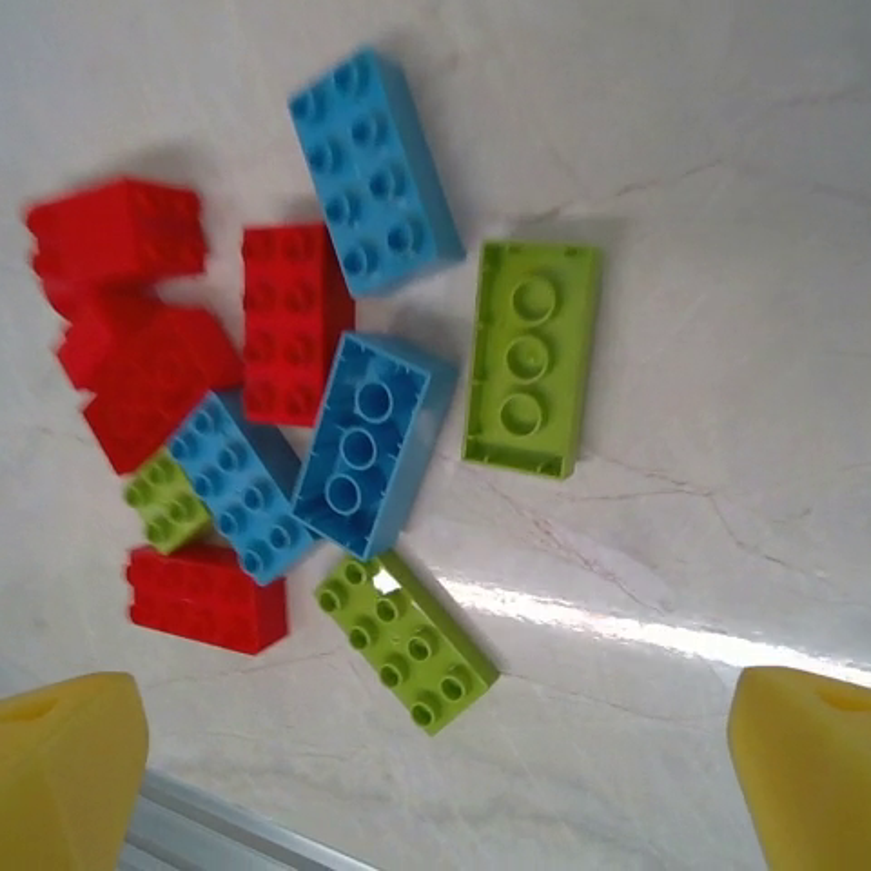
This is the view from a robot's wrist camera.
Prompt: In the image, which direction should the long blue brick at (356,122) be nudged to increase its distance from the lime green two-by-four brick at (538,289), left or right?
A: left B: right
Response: A: left

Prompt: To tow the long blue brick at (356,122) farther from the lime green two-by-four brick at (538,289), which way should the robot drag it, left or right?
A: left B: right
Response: A: left

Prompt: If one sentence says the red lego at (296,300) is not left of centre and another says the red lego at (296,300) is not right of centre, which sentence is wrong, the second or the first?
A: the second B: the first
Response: B: the first

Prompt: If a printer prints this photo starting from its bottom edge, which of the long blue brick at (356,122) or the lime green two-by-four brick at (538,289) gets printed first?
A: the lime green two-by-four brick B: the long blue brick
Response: A: the lime green two-by-four brick

